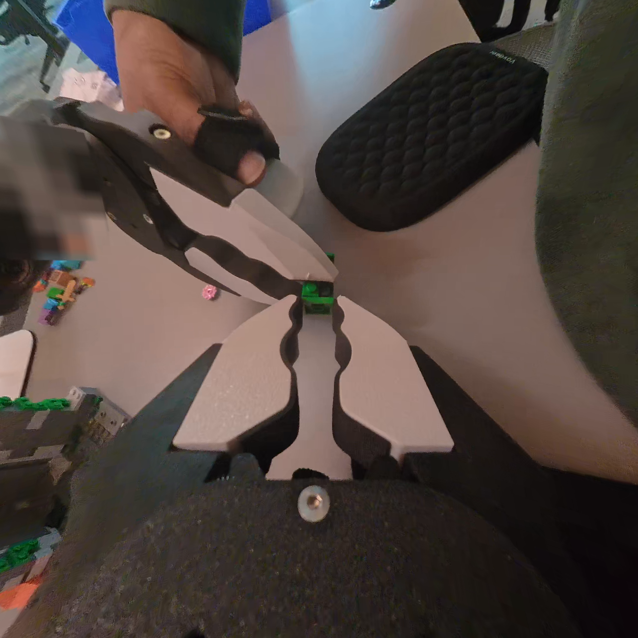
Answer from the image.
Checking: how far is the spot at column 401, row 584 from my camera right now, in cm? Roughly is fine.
4 cm.
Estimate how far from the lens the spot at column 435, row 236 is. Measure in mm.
207 mm.
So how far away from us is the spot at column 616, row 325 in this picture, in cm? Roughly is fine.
13 cm.
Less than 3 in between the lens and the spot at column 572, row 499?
No.
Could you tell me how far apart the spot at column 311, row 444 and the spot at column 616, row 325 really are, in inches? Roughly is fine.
7 in.
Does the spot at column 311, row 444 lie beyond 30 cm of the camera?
No.
